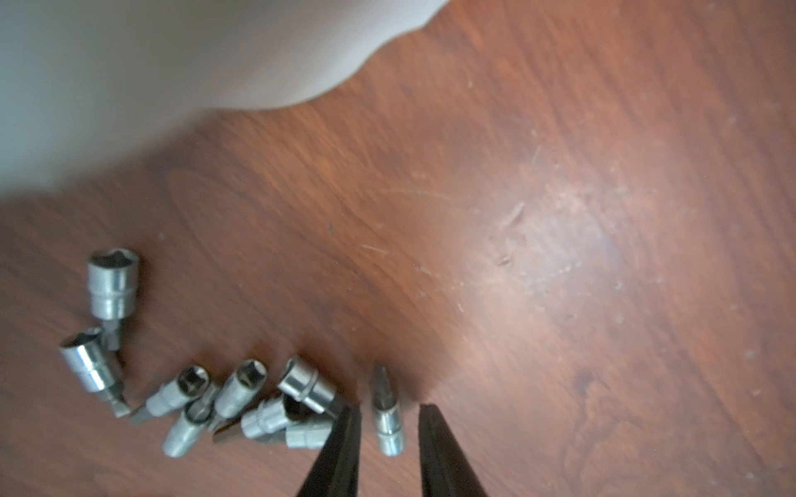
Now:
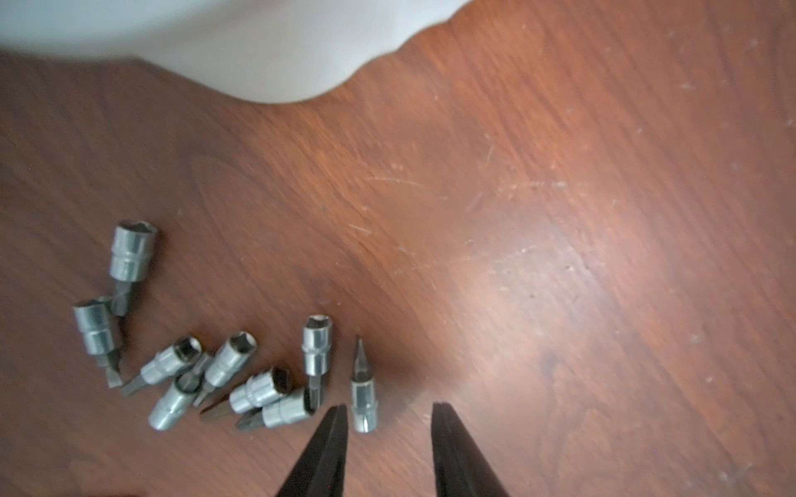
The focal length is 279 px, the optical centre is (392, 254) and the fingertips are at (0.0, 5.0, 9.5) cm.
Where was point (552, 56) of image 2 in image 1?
[631, 19]
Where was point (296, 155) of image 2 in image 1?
[293, 165]
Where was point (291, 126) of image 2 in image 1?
[284, 128]
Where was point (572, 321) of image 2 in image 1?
[614, 340]
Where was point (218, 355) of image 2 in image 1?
[226, 388]
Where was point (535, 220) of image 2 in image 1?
[584, 234]
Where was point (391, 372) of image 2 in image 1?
[413, 394]
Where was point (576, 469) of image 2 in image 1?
[599, 473]
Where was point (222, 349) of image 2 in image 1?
[229, 382]
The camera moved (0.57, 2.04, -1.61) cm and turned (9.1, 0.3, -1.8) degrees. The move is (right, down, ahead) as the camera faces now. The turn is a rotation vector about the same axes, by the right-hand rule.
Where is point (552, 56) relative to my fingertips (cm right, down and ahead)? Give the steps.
Match in image 1: (631, 19)
Lens distortion: small
Without the rotation = (631, 19) rotated by (-9.1, -0.3, 1.8) degrees = (609, 93)
Disparity in x = 609 − 552 = 57 px
Pixels from centre = 609 − 392 = 217 px
Depth = (focal length × move right − pixels from centre × move ahead) / disparity = (279 × 0.57 − 217 × (-1.61)) / 57 = (159.03 − (-349.37)) / 57 = 508.4 / 57 = 8.9 cm
Right of the camera ≈ 5.1 cm
Down from the camera ≈ -5.9 cm
Offset = (right, down, depth) − fingertips = (5.1, -5.9, 8.9) − (0.0, 5.0, 9.5) = (5.1, -10.9, -0.6) cm
Between the fingers? no
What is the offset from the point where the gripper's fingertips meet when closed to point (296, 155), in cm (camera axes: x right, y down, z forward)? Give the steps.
Match in image 1: (293, 165)
Lens distortion: small
Without the rotation = (293, 165) rotated by (-9.1, -0.3, 1.8) degrees = (297, 209)
Disparity in y = 209 − 155 = 54 px
Pixels from centre = 209 − 254 = -45 px
Depth = (focal length × move down − pixels from centre × move ahead) / disparity = (279 × 2.04 − (-45) × (-1.61)) / 54 = (569.16 − 72.45) / 54 = 496.71 / 54 = 9.2 cm
Right of the camera ≈ -3.2 cm
Down from the camera ≈ -3.1 cm
Offset = (right, down, depth) − fingertips = (-3.2, -3.1, 9.2) − (0.0, 5.0, 9.5) = (-3.2, -8.1, -0.3) cm
Between the fingers? no
